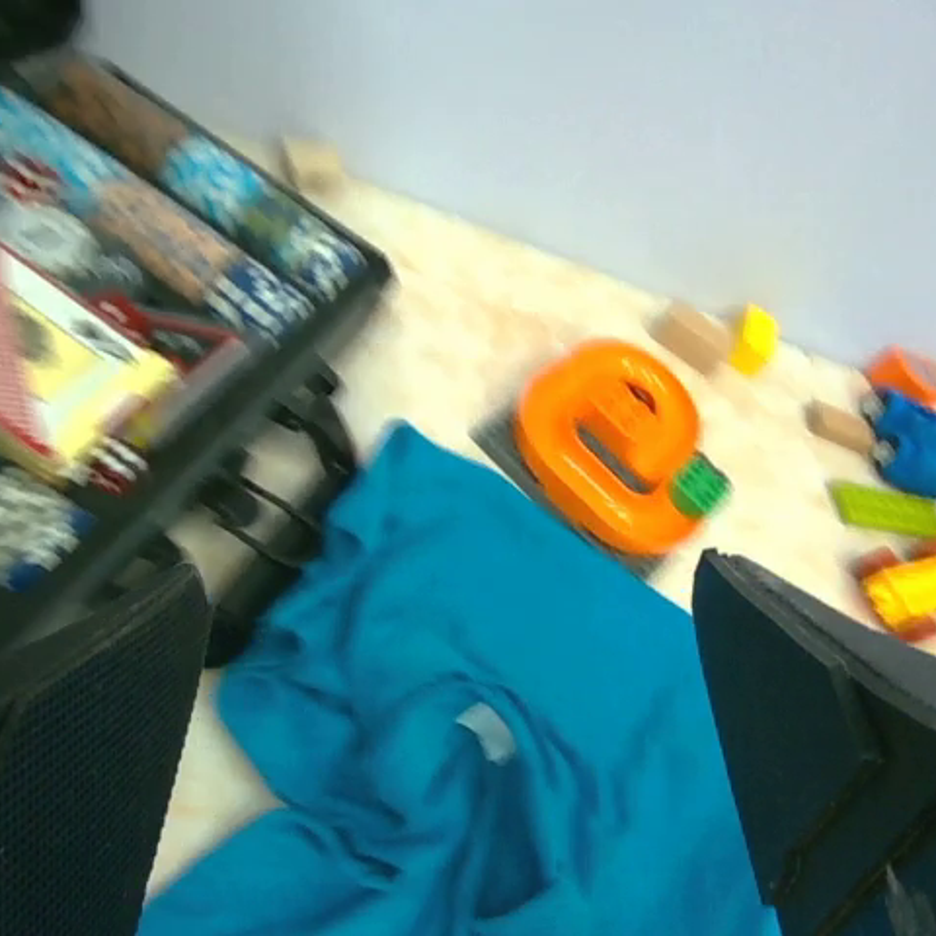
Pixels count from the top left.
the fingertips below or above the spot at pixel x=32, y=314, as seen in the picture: below
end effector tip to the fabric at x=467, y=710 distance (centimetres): 23
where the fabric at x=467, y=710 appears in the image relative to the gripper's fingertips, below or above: below
